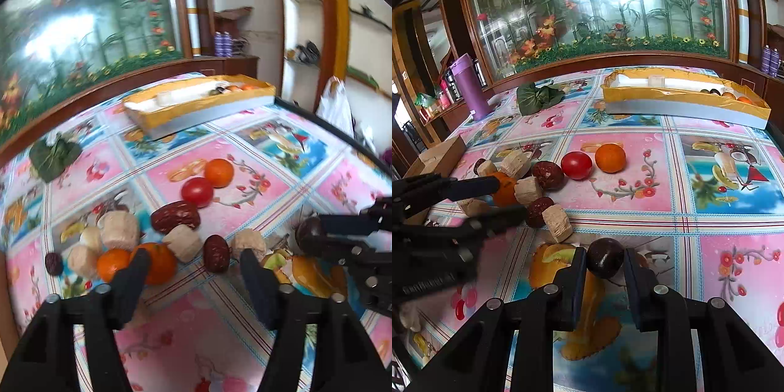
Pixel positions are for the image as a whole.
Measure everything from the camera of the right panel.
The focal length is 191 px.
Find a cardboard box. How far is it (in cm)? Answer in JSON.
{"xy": [441, 159], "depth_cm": 24.7}
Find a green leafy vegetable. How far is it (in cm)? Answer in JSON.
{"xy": [537, 98], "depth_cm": 35.8}
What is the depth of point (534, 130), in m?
0.297
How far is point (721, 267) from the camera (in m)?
0.121
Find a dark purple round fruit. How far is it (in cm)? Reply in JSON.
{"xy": [606, 258], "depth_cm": 11.0}
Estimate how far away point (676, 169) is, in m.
0.192
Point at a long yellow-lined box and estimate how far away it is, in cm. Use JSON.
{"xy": [686, 108], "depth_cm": 24.5}
